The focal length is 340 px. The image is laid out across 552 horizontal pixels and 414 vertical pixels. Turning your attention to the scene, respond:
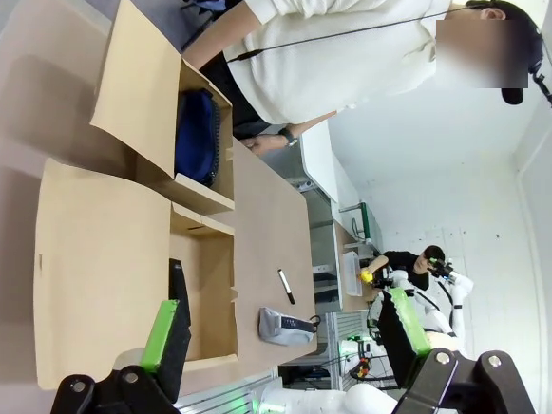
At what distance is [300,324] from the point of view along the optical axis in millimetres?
873

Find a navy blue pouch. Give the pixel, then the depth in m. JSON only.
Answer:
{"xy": [199, 135], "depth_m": 0.638}

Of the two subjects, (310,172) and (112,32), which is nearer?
(112,32)

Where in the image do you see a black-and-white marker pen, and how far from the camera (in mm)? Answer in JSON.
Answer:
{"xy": [286, 286], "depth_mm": 1027}

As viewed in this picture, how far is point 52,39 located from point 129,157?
236mm

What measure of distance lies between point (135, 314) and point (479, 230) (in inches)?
157.75

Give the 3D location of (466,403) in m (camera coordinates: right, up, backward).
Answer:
(0.062, -0.063, -0.086)

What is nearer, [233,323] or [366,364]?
[233,323]

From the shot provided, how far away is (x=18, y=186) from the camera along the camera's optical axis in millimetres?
335

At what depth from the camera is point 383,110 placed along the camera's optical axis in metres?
2.967

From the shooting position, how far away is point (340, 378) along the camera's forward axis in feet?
5.995

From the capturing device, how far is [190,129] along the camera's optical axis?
63.9cm

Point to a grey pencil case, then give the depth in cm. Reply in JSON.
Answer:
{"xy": [285, 327], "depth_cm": 82.8}

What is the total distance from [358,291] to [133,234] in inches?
80.76

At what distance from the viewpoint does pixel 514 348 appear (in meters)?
2.867

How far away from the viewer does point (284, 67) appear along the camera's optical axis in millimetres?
855

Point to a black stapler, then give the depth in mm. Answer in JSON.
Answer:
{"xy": [179, 286], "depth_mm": 537}

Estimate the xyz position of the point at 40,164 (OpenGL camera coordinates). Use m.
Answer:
(-0.303, 0.056, -0.369)

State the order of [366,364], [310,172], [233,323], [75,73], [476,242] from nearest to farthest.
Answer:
[75,73] < [233,323] < [310,172] < [366,364] < [476,242]

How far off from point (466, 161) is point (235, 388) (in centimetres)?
375.3

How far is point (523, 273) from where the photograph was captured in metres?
3.092
